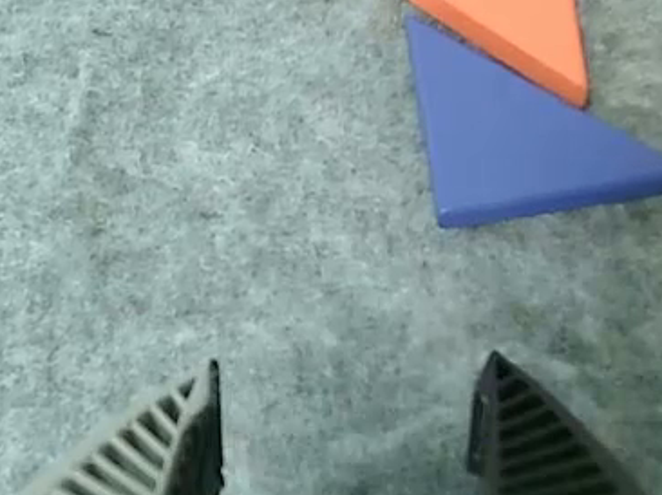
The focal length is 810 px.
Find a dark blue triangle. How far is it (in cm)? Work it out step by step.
Location: (514, 154)
Edges: (481, 223), (553, 94)
Size in the image = √((553 - 481)² + (223 - 94)²) = 148 px
Actual size ≈ 3.0 cm
Depth = focal length × actual size / size in the image = 810 × 3.0 / 148 = 16.4 cm
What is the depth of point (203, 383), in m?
0.120
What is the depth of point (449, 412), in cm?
15.7
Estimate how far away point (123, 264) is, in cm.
17.8
